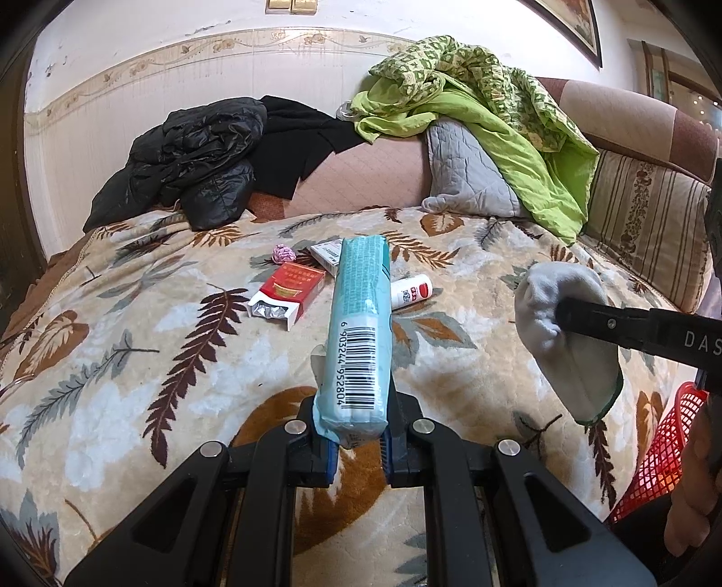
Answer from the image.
Prompt: Flicking between left and right images of a stereo camera here, which would appear to jump more: the pink wrapper ball or the sock at 560,339?
Response: the sock

Prompt: When rendering a z-buffer whose values increase with distance from the camera, which has the smaller value, the sock at 560,339 or the pink wrapper ball?
Response: the sock

Prompt: If the photo were mistakenly rotated 180 degrees and then flipped left-to-right, which side of centre would the sock at 560,339 be on, right or left?
Response: right

Prompt: Which side of the sock at 560,339, left or right in the camera view, faces away from the light blue tissue pack?
Response: right

